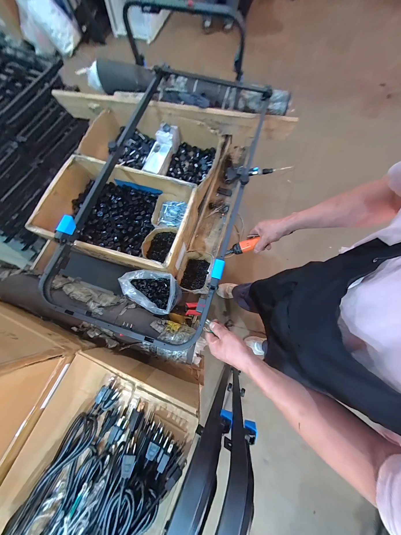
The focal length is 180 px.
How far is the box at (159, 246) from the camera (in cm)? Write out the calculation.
Edges: (164, 227), (150, 260)
Physical size ~ 14.4 cm
Size in pixels = sqrt((164 - 150)**2 + (260 - 227)**2) = 36 px
Depth = focal length * physical size / size in pixels = 180 * 14.4 / 36 = 72.0 cm
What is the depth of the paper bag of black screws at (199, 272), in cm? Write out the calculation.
Edges: (201, 251), (193, 293)
Physical size ~ 17.2 cm
Size in pixels = sqrt((201 - 193)**2 + (293 - 251)**2) = 43 px
Depth = focal length * physical size / size in pixels = 180 * 17.2 / 43 = 72.0 cm
